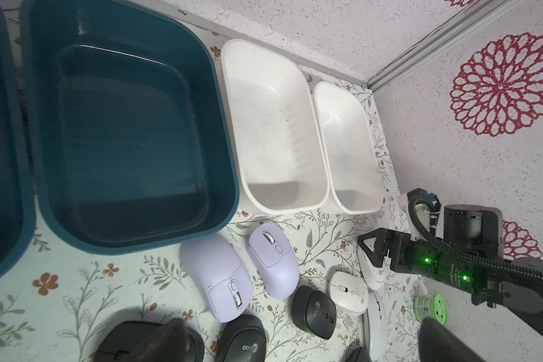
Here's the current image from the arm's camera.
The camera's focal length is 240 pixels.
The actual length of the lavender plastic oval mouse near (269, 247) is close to 11 cm.
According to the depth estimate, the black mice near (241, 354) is 28 cm from the camera.
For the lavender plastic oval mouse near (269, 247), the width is 6 cm.
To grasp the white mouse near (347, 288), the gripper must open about 6 cm.
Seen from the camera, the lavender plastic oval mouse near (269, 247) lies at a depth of 34 cm.
